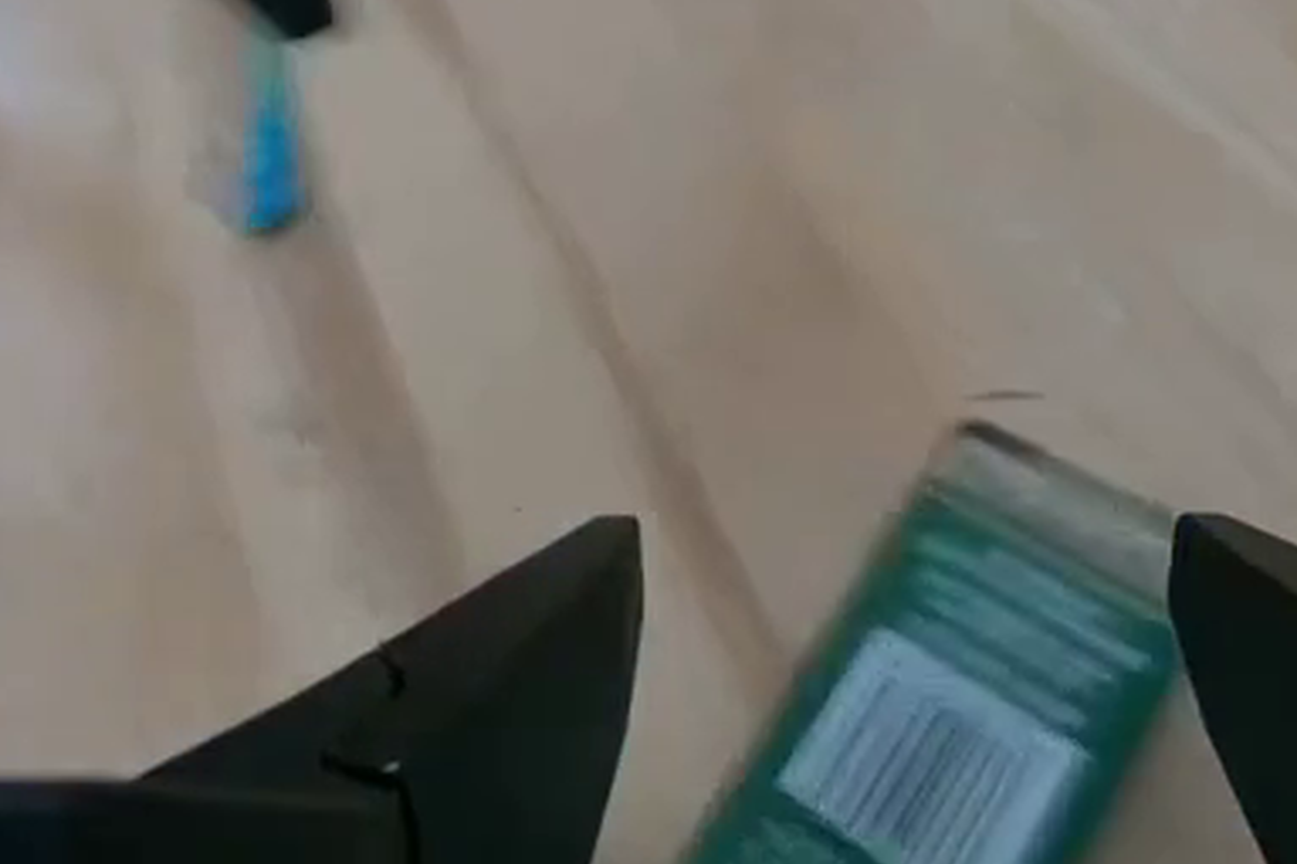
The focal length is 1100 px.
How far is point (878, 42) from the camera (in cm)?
23.5
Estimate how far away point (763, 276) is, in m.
0.219
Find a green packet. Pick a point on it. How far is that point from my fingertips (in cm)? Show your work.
Where the fingertips would meet: pixel (904, 555), depth ≈ 10.9 cm
Green packet: pixel (895, 838), depth ≈ 12.8 cm
Ahead = object depth - fingertip depth = 12.8 - 10.9 = 1.9 cm
Right of the fingertips ≈ 0.1 cm
Down from the fingertips ≈ 3.7 cm
Straight-line distance = sqrt(ahead^2 + right^2 + down^2) = sqrt(1.9^2 + 0.1^2 + 3.7^2) = 4.2 cm
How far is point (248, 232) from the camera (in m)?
0.269
